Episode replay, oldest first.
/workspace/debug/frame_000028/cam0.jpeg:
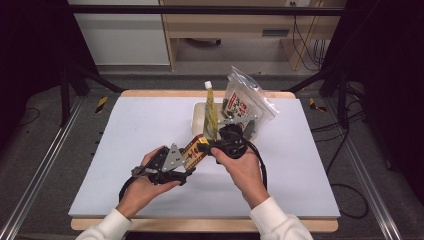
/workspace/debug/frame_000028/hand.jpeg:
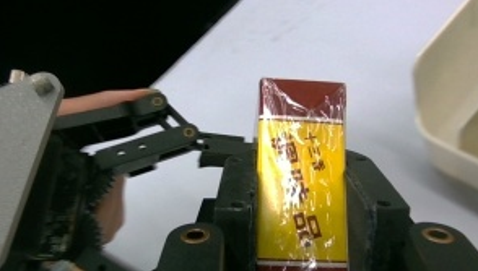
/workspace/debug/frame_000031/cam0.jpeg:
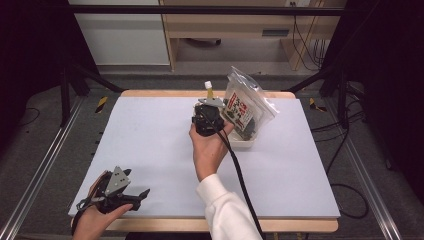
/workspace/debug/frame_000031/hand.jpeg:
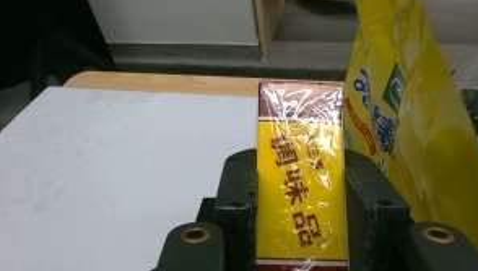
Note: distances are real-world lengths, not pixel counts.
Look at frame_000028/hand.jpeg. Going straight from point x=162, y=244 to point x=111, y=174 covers 18.1 centimetres.
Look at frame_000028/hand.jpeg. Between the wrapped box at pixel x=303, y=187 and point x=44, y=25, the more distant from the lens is point x=44, y=25.
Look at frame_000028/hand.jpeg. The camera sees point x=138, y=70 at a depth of 145.4 centimetres.
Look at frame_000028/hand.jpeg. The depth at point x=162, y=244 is 32.8 centimetres.
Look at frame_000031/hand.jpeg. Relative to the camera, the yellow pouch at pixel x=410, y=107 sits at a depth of 12.6 centimetres.
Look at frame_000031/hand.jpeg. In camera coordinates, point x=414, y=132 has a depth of 12.7 centimetres.
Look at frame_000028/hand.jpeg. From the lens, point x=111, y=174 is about 16.8 centimetres away.
